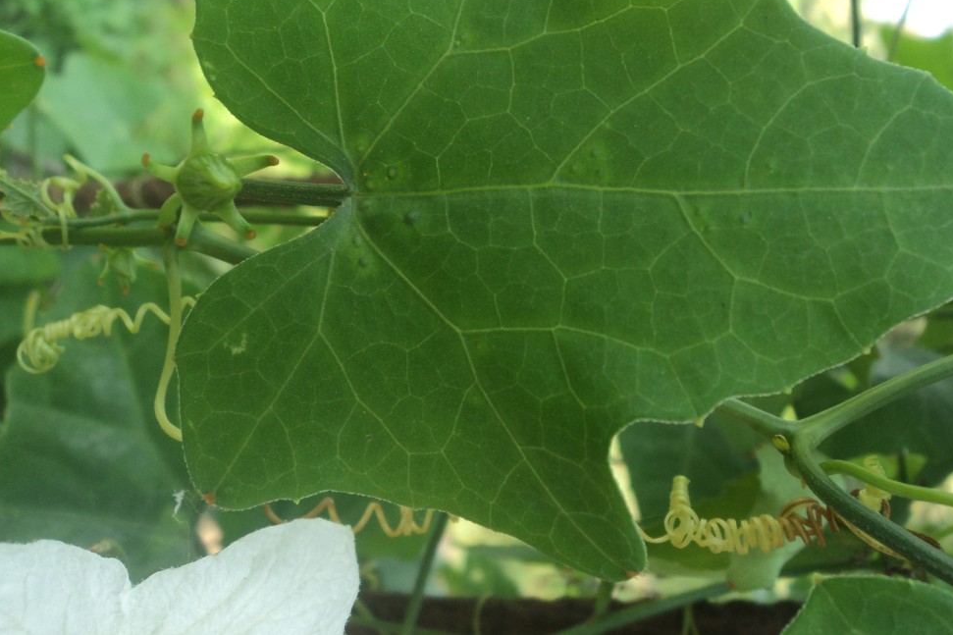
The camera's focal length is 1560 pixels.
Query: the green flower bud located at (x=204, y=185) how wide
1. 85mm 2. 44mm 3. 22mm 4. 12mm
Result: 4
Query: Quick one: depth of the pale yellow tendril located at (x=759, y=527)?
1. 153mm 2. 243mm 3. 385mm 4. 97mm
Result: 1
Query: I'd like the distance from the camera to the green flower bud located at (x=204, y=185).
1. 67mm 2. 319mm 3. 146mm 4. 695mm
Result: 3
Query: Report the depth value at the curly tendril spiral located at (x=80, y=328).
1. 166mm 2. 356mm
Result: 1
